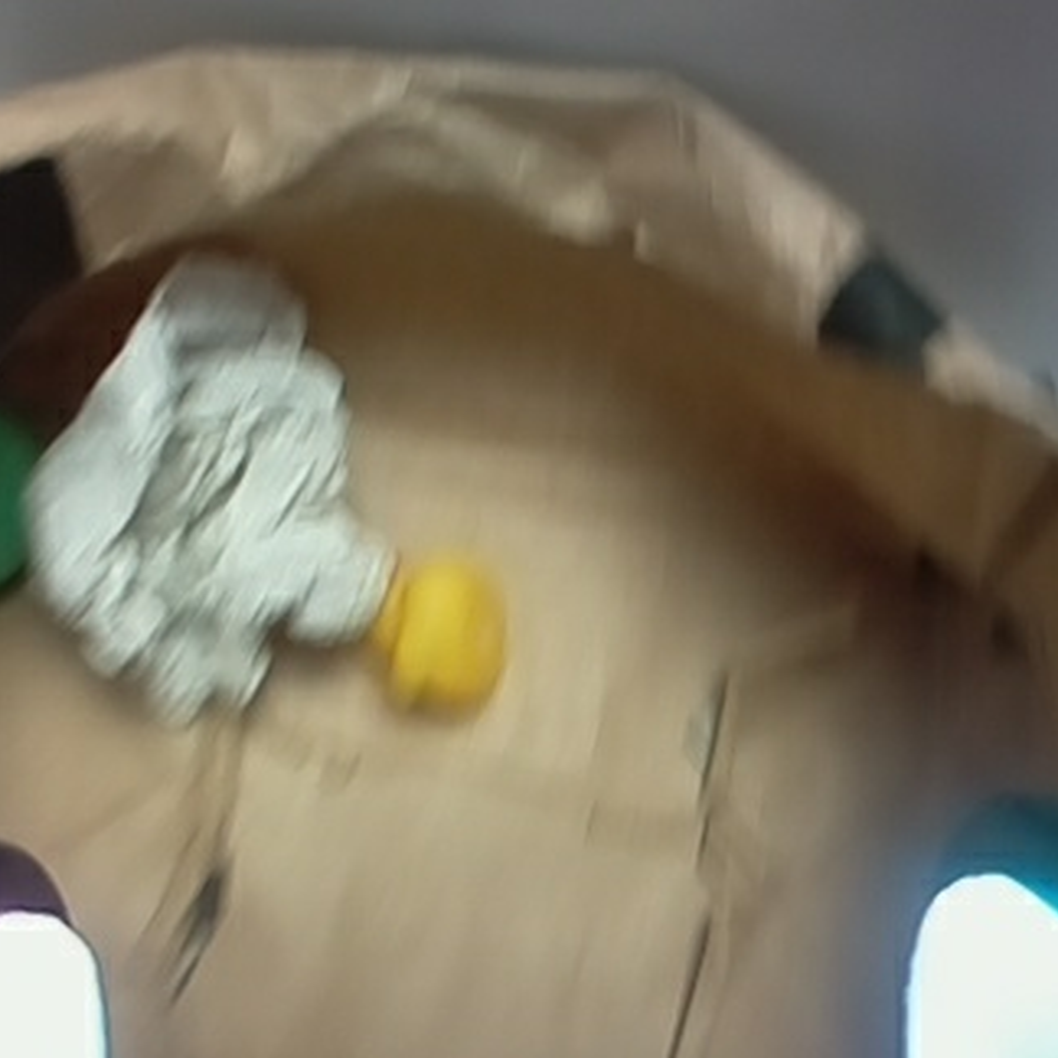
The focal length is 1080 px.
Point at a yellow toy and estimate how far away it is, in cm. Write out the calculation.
Pixel: (442, 641)
Endpoints: (370, 635), (504, 635)
Size in pixels = 504 - 370 = 134 px
Physical size ≈ 2.9 cm
Distance from the camera = focal length × physical size / size in pixels = 1080 × 2.9 / 134 = 23.4 cm
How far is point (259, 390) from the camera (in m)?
0.225
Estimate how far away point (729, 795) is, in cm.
23.7
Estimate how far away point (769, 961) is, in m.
0.226
